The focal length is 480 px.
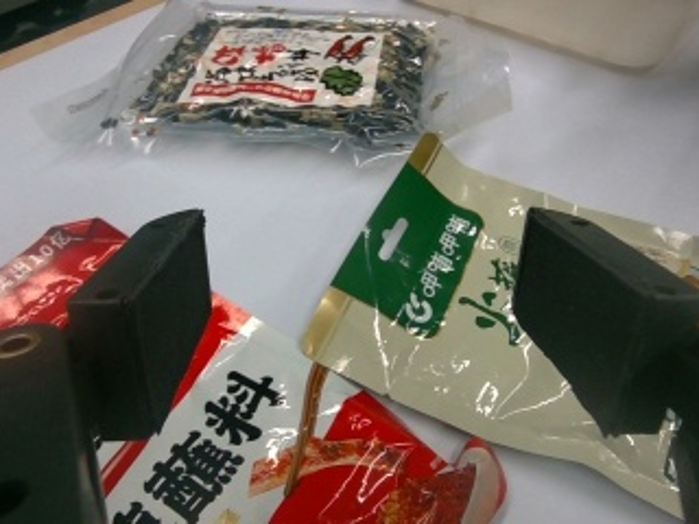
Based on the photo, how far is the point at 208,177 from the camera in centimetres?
26.4

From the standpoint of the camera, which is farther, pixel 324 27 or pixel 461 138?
pixel 324 27

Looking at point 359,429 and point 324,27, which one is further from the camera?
point 324,27

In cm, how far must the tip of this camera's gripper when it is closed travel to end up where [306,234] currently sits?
13.0

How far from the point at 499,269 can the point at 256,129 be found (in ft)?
0.495

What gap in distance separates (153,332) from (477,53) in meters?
0.297

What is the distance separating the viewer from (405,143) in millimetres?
259

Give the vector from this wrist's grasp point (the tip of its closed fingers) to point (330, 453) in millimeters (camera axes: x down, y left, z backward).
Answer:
(67, 7, -48)

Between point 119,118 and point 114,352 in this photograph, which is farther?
point 119,118

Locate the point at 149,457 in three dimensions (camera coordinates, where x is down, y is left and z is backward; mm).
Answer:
(70, 71, -166)

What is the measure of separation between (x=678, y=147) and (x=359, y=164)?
185mm

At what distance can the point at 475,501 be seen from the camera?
14.5cm

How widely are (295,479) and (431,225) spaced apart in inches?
4.90

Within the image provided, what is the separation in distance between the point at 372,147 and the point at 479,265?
0.088m

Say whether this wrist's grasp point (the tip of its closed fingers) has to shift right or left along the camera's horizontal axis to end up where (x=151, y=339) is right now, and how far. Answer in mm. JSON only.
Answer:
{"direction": "left", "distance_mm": 34}

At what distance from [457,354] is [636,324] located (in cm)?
12.0

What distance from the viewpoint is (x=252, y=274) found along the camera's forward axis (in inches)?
8.67

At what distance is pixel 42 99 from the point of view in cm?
31.8

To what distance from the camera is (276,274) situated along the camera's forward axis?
22.0 centimetres

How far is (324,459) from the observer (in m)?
0.154

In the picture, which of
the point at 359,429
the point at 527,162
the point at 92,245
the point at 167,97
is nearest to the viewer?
the point at 359,429

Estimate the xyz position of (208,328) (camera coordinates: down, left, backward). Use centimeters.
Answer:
(2.8, 6.0, -19.9)

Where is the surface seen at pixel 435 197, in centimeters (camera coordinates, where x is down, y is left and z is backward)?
(-3.1, -4.1, -22.8)

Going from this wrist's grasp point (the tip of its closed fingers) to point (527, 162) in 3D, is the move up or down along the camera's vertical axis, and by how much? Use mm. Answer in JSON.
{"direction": "up", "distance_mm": 51}

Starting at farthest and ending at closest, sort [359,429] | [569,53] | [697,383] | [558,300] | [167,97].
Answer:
[569,53]
[167,97]
[359,429]
[558,300]
[697,383]

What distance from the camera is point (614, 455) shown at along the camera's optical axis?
0.169 m

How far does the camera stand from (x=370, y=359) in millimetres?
188
